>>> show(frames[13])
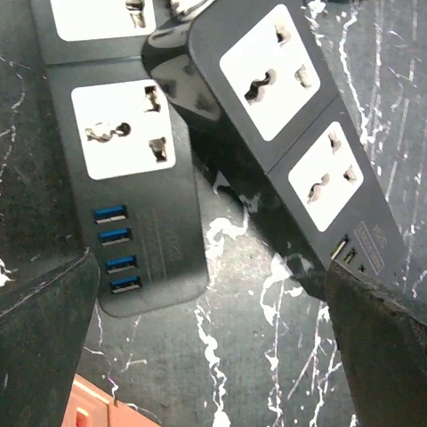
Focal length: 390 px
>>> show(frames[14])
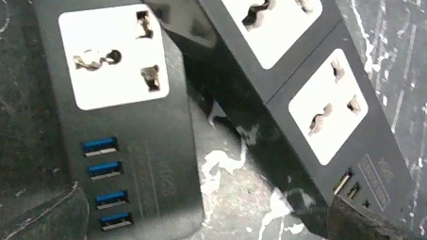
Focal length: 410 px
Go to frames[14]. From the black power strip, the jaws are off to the right as seen in the photo.
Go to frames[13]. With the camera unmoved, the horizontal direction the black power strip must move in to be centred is right.
